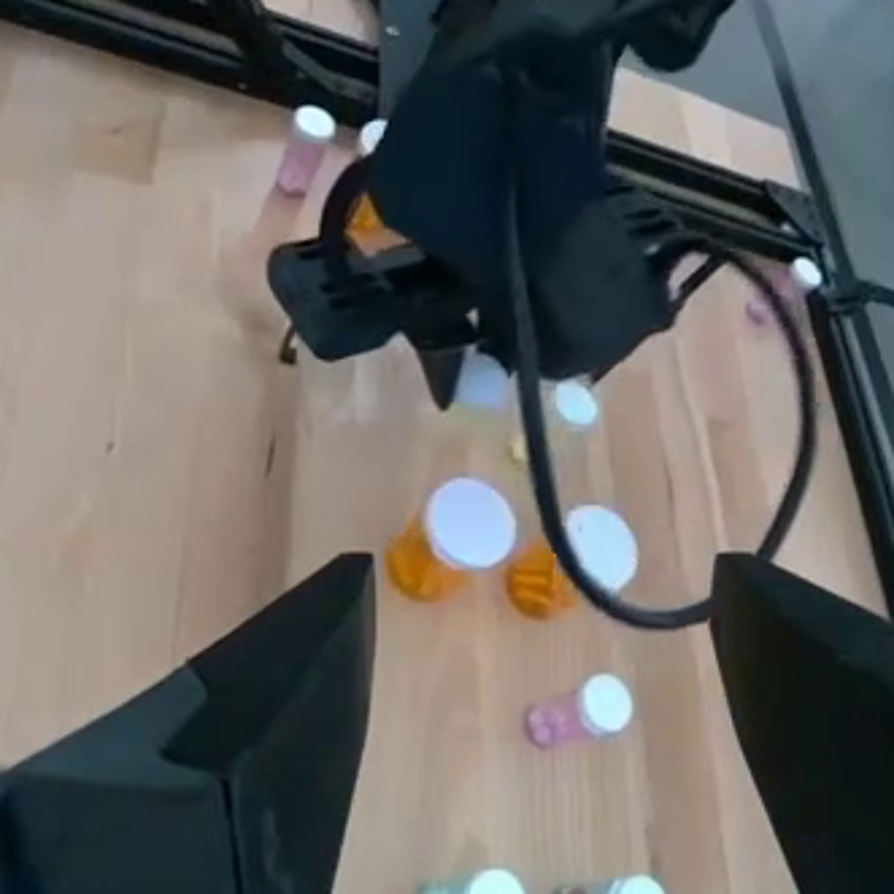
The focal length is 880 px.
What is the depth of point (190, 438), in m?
0.496
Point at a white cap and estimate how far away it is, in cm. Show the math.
Location: (468, 519)
Edge pixels: (425, 523), (514, 523)
Size in pixels = 514 − 425 = 89 px
True size ≈ 4.4 cm
Depth = focal length × true size ÷ size in pixels = 880 × 4.4 ÷ 89 = 43.5 cm
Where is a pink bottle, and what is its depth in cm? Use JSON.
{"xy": [314, 122], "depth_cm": 56.0}
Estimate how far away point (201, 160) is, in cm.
58.9
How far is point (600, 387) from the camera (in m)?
0.648
